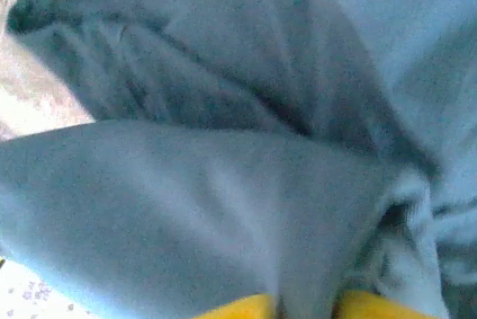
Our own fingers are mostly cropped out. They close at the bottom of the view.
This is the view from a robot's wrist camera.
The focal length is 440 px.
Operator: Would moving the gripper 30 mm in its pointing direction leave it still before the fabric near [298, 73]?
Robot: Yes.
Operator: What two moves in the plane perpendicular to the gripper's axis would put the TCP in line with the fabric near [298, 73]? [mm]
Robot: Left: 2 mm / up: 29 mm.
